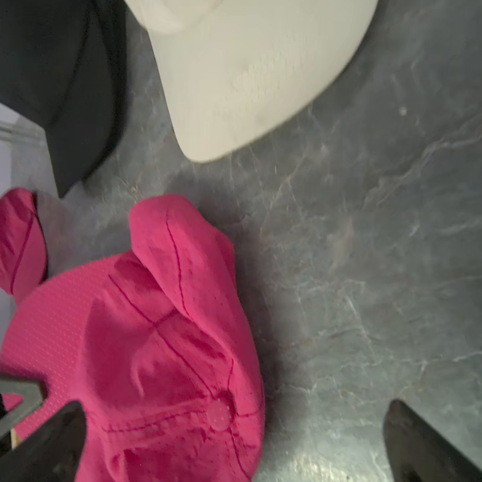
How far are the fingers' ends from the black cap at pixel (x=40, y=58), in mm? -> 341mm
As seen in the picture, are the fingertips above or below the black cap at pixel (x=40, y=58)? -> below
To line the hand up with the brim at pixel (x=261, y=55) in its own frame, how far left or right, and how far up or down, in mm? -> right: 14mm, up: 98mm
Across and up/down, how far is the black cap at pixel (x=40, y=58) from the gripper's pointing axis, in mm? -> left: 182mm, up: 105mm
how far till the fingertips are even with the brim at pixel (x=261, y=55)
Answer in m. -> 0.126m
